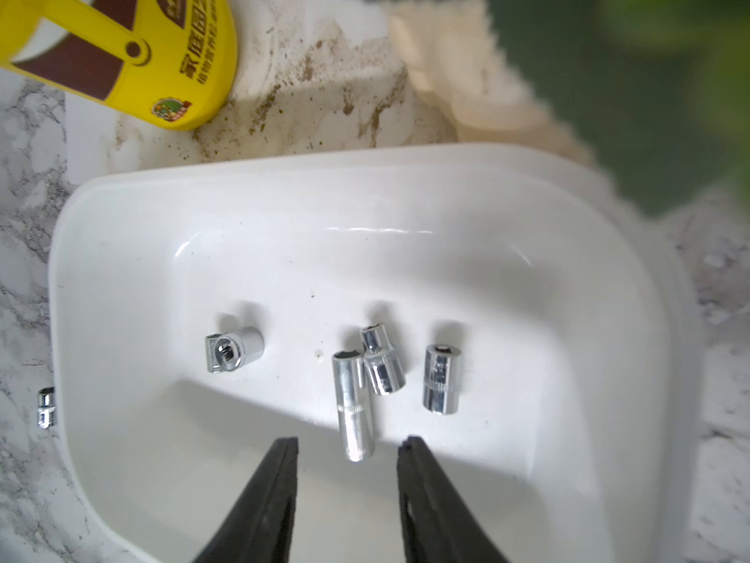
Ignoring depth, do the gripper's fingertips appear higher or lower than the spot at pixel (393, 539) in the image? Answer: higher
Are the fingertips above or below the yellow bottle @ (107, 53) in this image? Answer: below
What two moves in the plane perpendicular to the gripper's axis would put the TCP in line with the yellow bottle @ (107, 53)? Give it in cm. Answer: left 8.6 cm and up 10.5 cm
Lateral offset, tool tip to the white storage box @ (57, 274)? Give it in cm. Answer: left 14.1 cm
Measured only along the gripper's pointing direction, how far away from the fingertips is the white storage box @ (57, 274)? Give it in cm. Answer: 7.8 cm
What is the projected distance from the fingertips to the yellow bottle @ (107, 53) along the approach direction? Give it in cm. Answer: 7.4 cm
